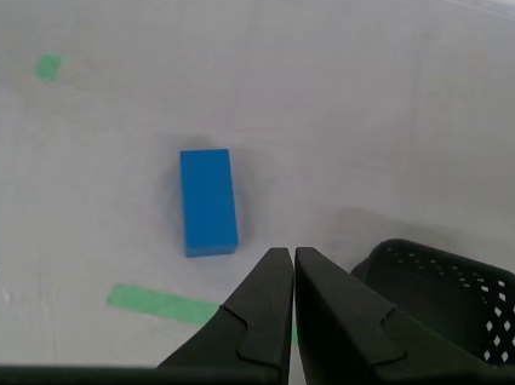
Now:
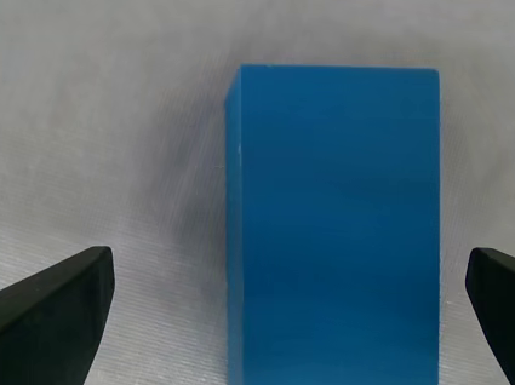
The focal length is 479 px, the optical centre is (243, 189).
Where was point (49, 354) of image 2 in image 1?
on the gripper
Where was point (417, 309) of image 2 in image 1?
[228, 205]
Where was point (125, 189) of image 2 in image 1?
[149, 195]
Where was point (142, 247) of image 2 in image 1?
[155, 213]
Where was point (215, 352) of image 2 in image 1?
[180, 245]
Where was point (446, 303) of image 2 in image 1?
[256, 227]
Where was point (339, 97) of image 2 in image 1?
[205, 157]
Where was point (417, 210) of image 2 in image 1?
[226, 181]
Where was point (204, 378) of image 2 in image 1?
[177, 253]
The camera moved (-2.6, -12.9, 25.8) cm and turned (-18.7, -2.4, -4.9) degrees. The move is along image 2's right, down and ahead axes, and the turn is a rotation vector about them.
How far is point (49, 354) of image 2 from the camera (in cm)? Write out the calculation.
In image 1: it moves with the camera, so can't triangulate
Depth by eye ≈ 7.8 cm
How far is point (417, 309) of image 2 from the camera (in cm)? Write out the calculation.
In image 1: (228, 205)
Lens distortion: small
Without the rotation = (228, 205) rotated by (18.7, 2.4, 4.9) degrees = (254, 44)
Parallax in y = 44 - 309 = -265 px
Pixels from centre = 44 - 189 = -145 px
Depth = (focal length · move down - pixels from centre · move ahead) / parallax = (479 · (-12.9) - (-145) · 25.8) / (-265) = (-6179.1 - (-3741)) / (-265) = -2438.1 / (-265) = 9.2 cm
